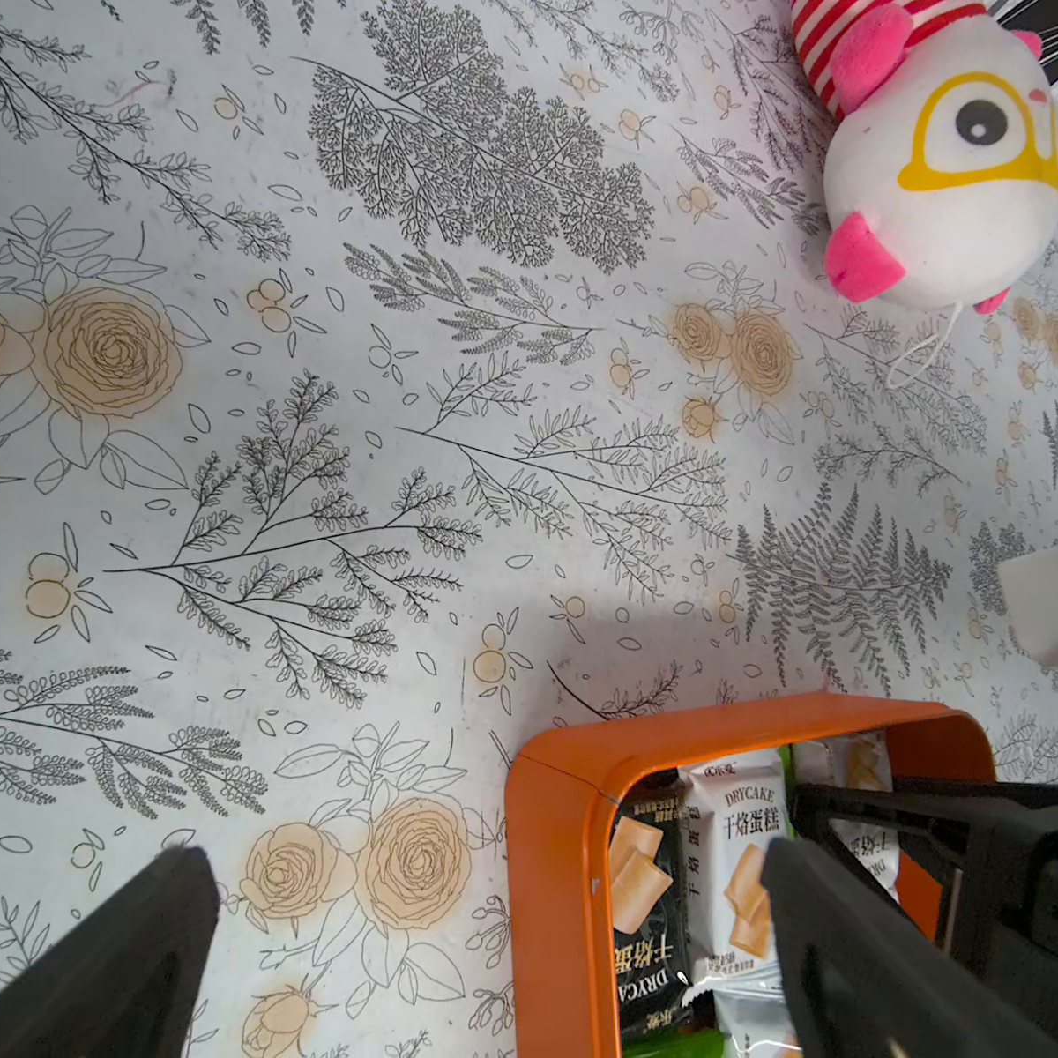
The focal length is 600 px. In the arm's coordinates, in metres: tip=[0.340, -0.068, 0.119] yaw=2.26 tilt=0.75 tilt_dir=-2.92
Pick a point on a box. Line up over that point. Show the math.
Box: at (555, 869)
Spot straight below the gripper: (346, 757)
Error right in the picture ≈ 0.057 m
Error up in the picture ≈ -0.029 m
Picture right, in the arm's axes = (cos(yaw), sin(yaw)) = (cos(2.26), sin(2.26)) = (-0.636, 0.772)
Picture up, in the arm's axes = (-sin(yaw), cos(yaw)) = (-0.772, -0.636)
Move = error right * picture right + error up * picture up = 0.057 * (-0.636, 0.772) + (-0.029) * (-0.772, -0.636) = (-0.014, 0.062) m
New position = tip + move = (0.340, -0.068) + (-0.014, 0.062) = (0.326, -0.006) m
Length of the move = sqrt((-0.014)^2 + 0.062^2) = 0.064 m
Lined up before the move (within 0.02 m)? 0.064 >= 0.02, so no
